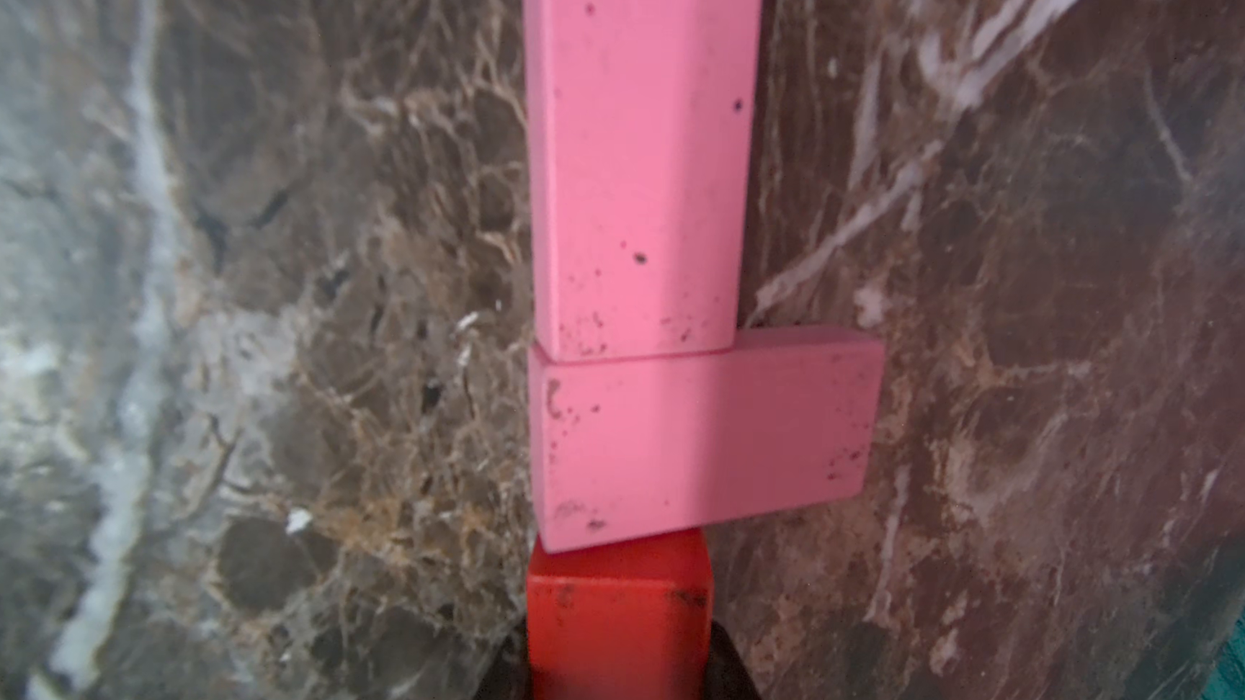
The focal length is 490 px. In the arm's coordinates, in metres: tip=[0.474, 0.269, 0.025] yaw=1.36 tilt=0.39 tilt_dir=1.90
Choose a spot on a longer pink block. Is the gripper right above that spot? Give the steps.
Longer pink block: pixel (641, 142)
Where the gripper would land: (611, 645)
Offset right in the picture ≈ 0.000 m
Offset up in the picture ≈ 0.084 m
Picture right, in the arm's axes = (cos(yaw), sin(yaw)) = (cos(1.36), sin(1.36)) = (0.209, 0.978)
Picture up, in the arm's axes = (-sin(yaw), cos(yaw)) = (-0.978, 0.209)
Move = offset right * picture right + offset up * picture up = 0.000 * (0.209, 0.978) + 0.084 * (-0.978, 0.209) = (-0.082, 0.018) m
Goal = tip + move = (0.474, 0.269) + (-0.082, 0.018) = (0.392, 0.287) m
Distance to move = sqrt((-0.082)^2 + 0.018^2) = 0.084 m
Lined up (within 0.02 m)? 0.084 >= 0.02, so no
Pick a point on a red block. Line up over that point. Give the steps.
Red block: pixel (619, 597)
Where the gripper would land: (611, 645)
Offset right in the picture ≈ -0.004 m
Offset up in the picture ≈ 0.022 m
Picture right, in the arm's axes = (cos(yaw), sin(yaw)) = (cos(1.36), sin(1.36)) = (0.209, 0.978)
Picture up, in the arm's axes = (-sin(yaw), cos(yaw)) = (-0.978, 0.209)
Move = offset right * picture right + offset up * picture up = -0.004 * (0.209, 0.978) + 0.022 * (-0.978, 0.209) = (-0.022, 0.001) m
Goal = tip + move = (0.474, 0.269) + (-0.022, 0.001) = (0.452, 0.270) m
Distance to move = sqrt((-0.022)^2 + 0.001^2) = 0.022 m
Lined up before the move (within 0.02 m)? 0.022 >= 0.02, so no
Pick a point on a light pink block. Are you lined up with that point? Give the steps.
Light pink block: pixel (702, 432)
Where the gripper would land: (611, 645)
Offset right in the picture ≈ 0.012 m
Offset up in the picture ≈ 0.044 m
Picture right, in the arm's axes = (cos(yaw), sin(yaw)) = (cos(1.36), sin(1.36)) = (0.209, 0.978)
Picture up, in the arm's axes = (-sin(yaw), cos(yaw)) = (-0.978, 0.209)
Move = offset right * picture right + offset up * picture up = 0.012 * (0.209, 0.978) + 0.044 * (-0.978, 0.209) = (-0.041, 0.021) m
Goal = tip + move = (0.474, 0.269) + (-0.041, 0.021) = (0.433, 0.290) m
Distance to move = sqrt((-0.041)^2 + 0.021^2) = 0.046 m
Lined up (within 0.02 m)? 0.046 >= 0.02, so no
